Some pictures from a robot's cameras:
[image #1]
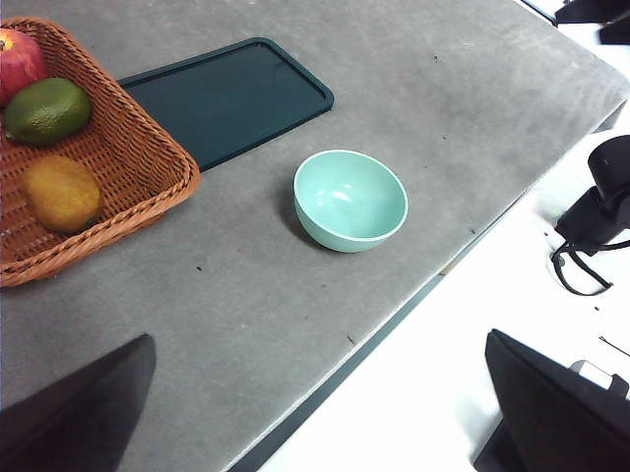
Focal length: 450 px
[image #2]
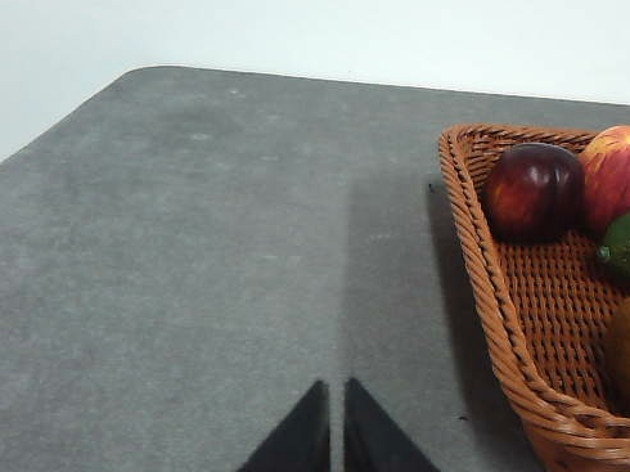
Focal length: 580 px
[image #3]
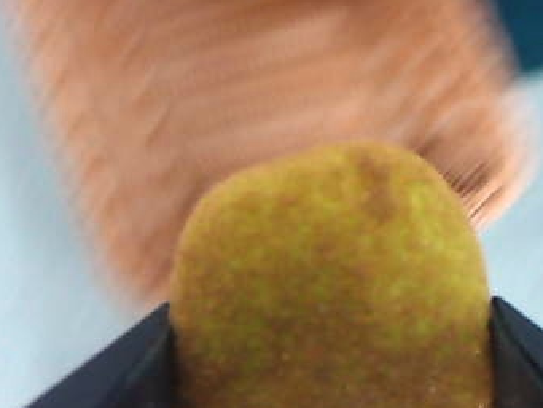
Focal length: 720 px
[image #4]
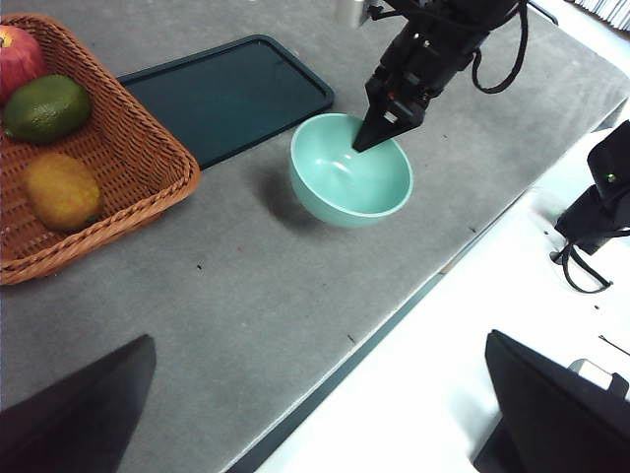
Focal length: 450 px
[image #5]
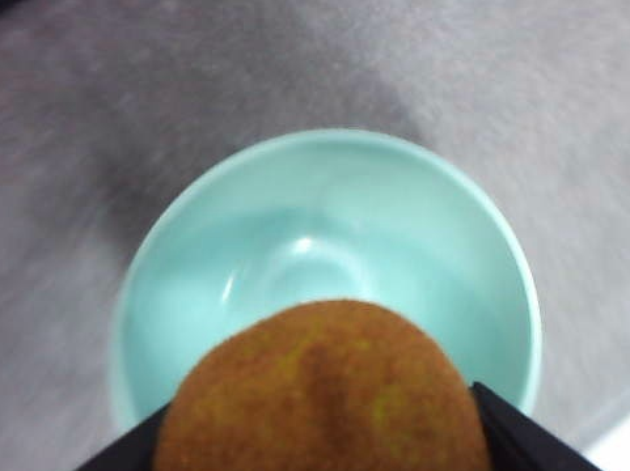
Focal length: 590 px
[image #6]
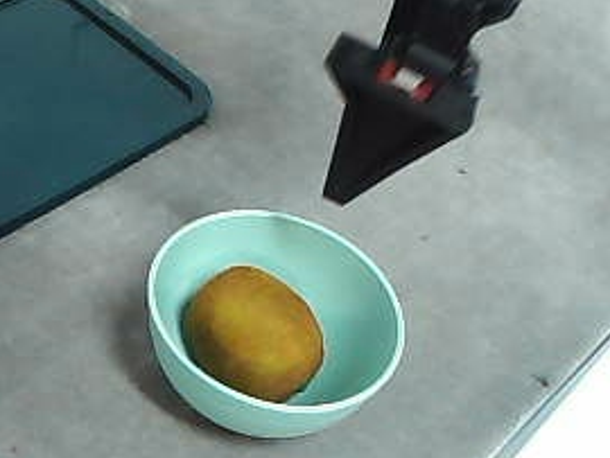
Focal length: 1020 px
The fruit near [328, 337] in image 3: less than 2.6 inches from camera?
No
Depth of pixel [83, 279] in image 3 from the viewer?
I'd estimate 15.4 inches.
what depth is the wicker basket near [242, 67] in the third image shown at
Roughly 14.5 inches from the viewpoint.
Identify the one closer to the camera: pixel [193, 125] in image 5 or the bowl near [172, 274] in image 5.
The bowl near [172, 274] in image 5 is nearer.
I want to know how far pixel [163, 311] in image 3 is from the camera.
It's roughly 4.7 inches from the lens.
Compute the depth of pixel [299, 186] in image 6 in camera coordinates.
24.2 inches or so.
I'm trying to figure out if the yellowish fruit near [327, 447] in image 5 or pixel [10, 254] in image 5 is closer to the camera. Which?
The yellowish fruit near [327, 447] in image 5 is nearer.
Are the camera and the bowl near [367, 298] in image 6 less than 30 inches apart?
Yes
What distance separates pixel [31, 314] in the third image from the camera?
I'd say 15.6 inches.
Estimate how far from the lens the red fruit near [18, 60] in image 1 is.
It's about 16.5 inches away.
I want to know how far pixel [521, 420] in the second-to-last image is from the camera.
About 4.0 inches.
